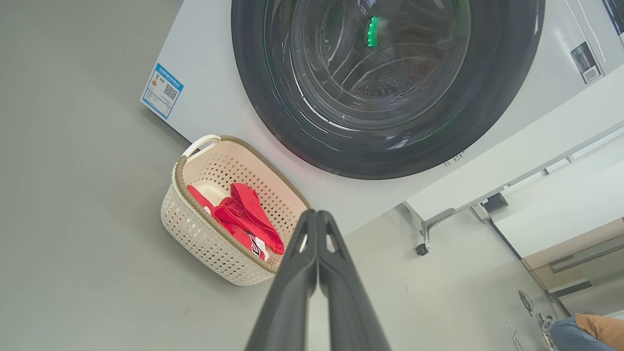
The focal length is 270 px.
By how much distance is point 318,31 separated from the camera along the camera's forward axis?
50.4cm

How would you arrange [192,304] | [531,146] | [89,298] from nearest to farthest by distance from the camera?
[89,298] < [192,304] < [531,146]

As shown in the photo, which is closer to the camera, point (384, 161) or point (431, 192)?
point (384, 161)

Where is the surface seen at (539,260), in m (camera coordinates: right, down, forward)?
(3.093, 1.153, 3.423)

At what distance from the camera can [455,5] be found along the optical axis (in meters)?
0.427

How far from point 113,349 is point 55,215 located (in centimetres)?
20.7

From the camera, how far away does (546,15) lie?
40.4 centimetres

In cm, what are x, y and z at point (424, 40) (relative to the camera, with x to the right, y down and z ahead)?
(20.0, -23.7, 47.3)

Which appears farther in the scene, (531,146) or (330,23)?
(531,146)

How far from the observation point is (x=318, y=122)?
53.5 cm

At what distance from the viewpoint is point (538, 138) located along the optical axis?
1080 mm

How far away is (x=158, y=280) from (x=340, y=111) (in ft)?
1.485

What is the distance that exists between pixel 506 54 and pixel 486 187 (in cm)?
100.2

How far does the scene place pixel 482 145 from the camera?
50.3 cm

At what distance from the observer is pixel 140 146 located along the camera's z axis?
0.536 m

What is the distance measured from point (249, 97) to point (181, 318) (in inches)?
16.43

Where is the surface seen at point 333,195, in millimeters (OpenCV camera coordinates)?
(54, 48, 635)

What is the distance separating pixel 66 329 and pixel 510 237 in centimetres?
427.1

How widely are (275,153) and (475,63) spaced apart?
0.411 meters

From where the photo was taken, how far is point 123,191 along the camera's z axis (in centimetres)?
46.2

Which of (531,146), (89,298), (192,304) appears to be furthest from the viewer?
(531,146)

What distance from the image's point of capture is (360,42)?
1.673 feet

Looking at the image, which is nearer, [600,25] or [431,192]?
[600,25]
